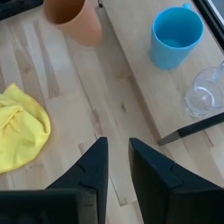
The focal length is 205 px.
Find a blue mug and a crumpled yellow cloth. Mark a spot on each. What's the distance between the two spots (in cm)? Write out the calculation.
Blue mug: pixel (175, 36), depth ≈ 43.1 cm
Crumpled yellow cloth: pixel (2, 127), depth ≈ 46.3 cm
Offset in the image plane ≈ 43.1 cm
Depth offset = 46.3 − 43.1 = 3.2 cm
Straight-line distance = √(offset in the image plane² + depth offset²) = √(43.1² + 3.2²) = 43.2 cm
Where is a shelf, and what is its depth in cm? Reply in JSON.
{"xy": [155, 93], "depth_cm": 42.8}
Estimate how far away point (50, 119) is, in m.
0.48
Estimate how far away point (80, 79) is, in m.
0.50
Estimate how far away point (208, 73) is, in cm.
42.6
